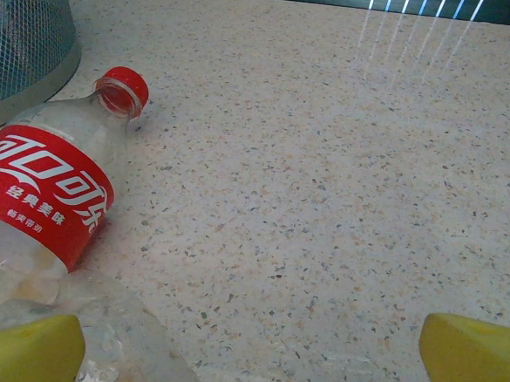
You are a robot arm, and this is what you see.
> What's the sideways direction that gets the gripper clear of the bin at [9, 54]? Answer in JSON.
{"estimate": "right"}
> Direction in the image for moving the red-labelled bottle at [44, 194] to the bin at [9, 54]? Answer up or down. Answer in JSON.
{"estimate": "up"}
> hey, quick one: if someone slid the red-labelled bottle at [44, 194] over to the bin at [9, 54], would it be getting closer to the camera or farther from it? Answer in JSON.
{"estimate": "farther"}
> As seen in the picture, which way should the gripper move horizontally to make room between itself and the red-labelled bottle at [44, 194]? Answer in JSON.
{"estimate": "right"}
